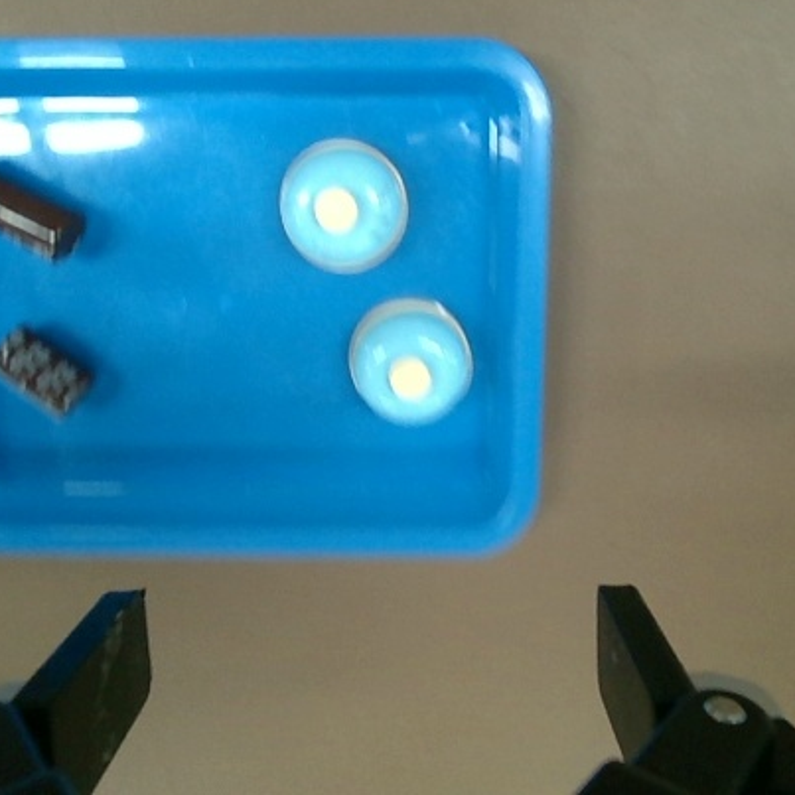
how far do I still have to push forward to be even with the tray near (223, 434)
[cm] Approximately 26.4 centimeters.
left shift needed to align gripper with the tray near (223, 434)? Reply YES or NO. YES.
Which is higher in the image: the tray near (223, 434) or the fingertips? The tray near (223, 434).
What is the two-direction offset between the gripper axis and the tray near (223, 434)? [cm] 9.8 centimeters to the left and 3.3 centimeters down.
